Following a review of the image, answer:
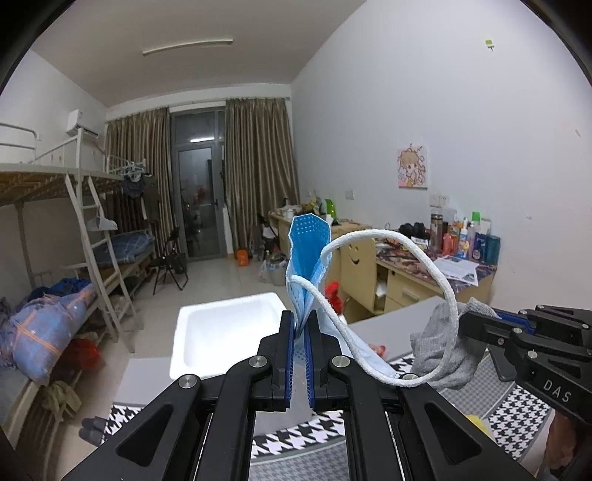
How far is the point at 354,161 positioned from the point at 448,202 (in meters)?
1.177

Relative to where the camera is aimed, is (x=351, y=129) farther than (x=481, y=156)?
Yes

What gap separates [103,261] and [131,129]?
2.266m

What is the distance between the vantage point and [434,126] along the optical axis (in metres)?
1.100

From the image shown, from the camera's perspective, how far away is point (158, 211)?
306.3 centimetres

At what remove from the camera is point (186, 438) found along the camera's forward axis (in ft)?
0.144

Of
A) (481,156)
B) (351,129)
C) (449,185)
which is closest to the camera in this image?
(481,156)

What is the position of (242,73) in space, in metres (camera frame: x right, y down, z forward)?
(-0.886, -2.935, 2.670)

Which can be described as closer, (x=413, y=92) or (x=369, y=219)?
(x=413, y=92)

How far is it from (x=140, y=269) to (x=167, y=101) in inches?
109.72

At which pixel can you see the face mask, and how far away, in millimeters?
(307, 259), 98 millimeters

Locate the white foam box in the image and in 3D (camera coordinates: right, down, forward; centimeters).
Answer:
(226, 333), at (-12.7, 13.5, 37.6)

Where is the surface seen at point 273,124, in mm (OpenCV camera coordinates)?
(-417, -2264, 3391)

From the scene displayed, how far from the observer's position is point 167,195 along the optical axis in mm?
3118

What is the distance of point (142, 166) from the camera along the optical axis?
264.9 centimetres

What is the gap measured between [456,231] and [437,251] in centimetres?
16.7

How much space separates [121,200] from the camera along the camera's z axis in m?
2.846

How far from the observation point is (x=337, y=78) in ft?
6.465

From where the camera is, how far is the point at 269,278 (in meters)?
2.674
